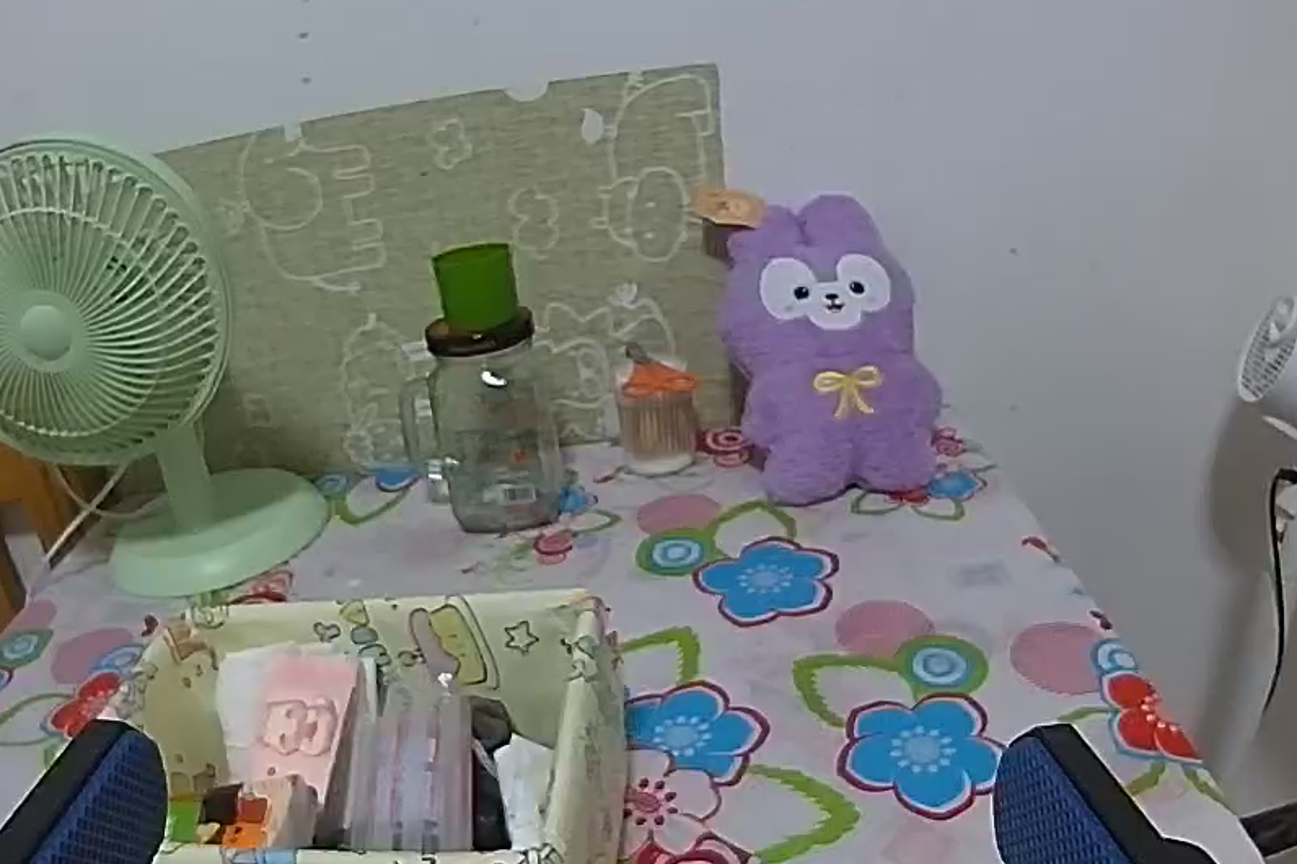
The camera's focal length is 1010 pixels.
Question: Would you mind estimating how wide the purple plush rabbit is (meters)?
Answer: ~0.120 meters

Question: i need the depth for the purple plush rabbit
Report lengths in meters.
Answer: ~0.656 meters

